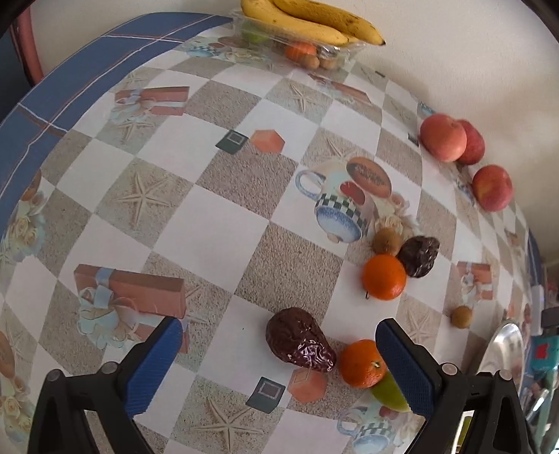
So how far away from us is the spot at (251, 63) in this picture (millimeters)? 247
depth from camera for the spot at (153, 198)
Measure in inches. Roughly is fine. 6
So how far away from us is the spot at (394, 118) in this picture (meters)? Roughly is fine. 0.28
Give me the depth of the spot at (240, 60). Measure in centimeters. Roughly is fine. 25
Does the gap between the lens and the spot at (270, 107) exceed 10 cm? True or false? true
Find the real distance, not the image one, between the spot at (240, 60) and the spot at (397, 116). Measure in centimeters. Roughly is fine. 23
